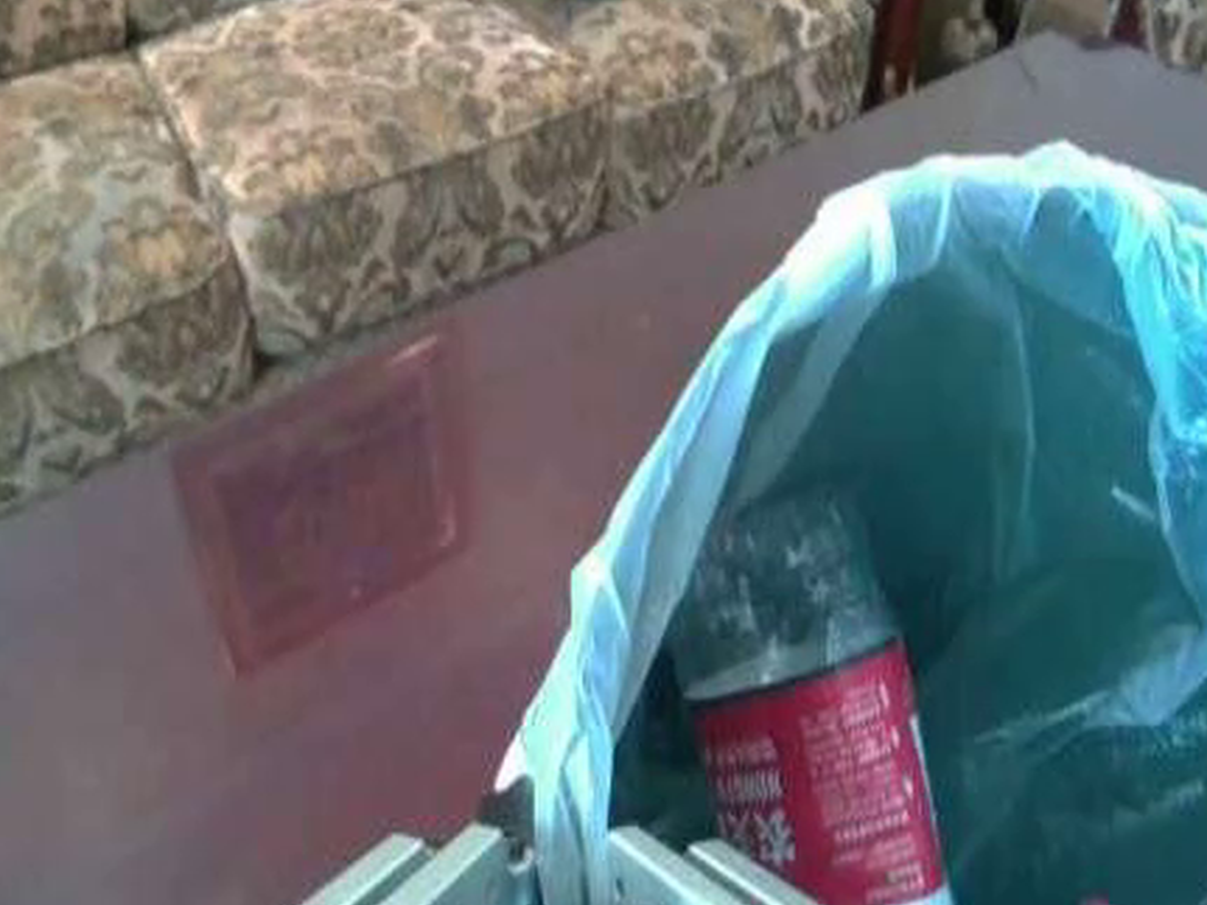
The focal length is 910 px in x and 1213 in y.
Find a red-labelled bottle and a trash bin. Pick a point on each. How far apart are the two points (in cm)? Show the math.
Red-labelled bottle: at (816, 741), depth ≈ 25.5 cm
Trash bin: at (1043, 472), depth ≈ 27.0 cm
Offset across the image ≈ 9.3 cm
Depth offset = 27.0 - 25.5 = 1.5 cm
Total distance = √(offset across the image² + depth offset²) = √(9.3² + 1.5²) = 9.4 cm
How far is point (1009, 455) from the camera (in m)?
0.271
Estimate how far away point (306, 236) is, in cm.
114.8
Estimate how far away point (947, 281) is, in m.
0.252
